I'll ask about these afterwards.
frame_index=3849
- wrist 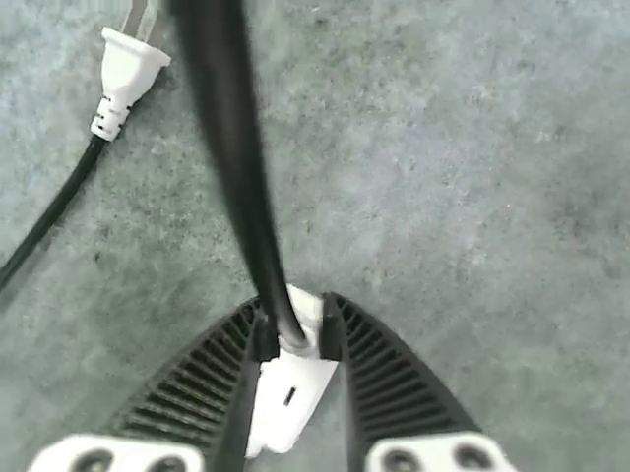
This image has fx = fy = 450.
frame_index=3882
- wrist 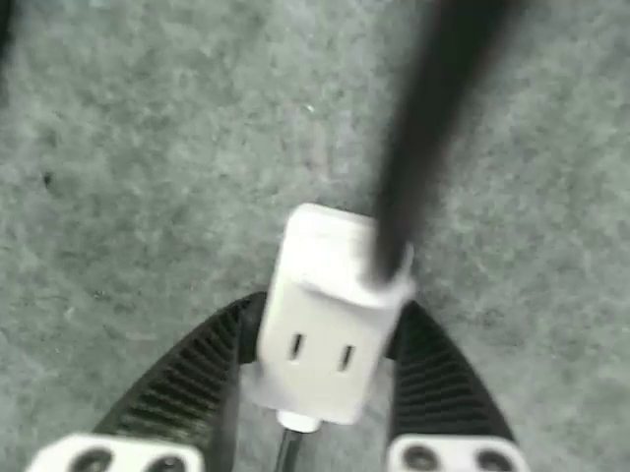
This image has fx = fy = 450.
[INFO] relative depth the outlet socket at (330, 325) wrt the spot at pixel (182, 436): 0.032 metres
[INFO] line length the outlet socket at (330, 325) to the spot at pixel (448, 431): 0.039 metres
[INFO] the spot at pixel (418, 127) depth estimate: 0.126 metres
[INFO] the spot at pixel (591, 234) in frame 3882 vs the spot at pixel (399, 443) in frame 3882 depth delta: 0.055 metres
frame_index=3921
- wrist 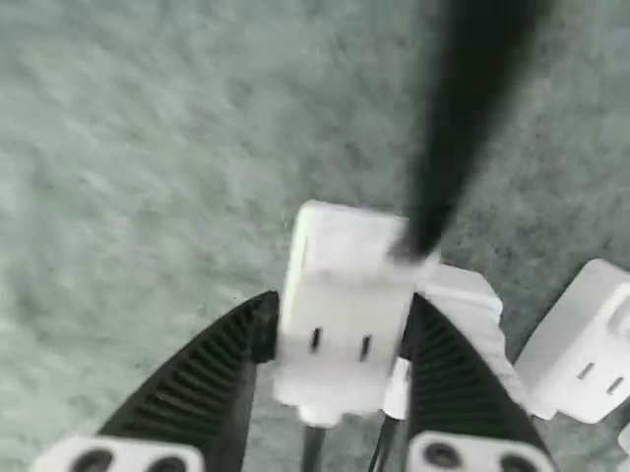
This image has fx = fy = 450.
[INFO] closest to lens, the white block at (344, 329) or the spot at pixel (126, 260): the white block at (344, 329)
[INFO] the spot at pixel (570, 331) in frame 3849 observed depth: 0.161 metres
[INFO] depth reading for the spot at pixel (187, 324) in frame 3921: 0.158 metres
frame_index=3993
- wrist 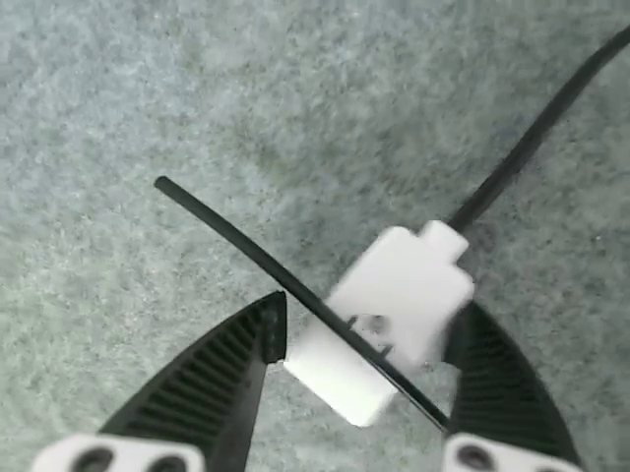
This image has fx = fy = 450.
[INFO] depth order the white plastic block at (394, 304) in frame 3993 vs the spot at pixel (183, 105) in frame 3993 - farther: the spot at pixel (183, 105) in frame 3993
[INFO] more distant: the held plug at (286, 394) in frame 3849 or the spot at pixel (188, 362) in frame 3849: the held plug at (286, 394) in frame 3849
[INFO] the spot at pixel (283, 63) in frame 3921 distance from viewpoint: 0.131 metres
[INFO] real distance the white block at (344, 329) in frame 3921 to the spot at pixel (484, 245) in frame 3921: 0.066 metres
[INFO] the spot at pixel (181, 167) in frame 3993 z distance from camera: 0.166 metres
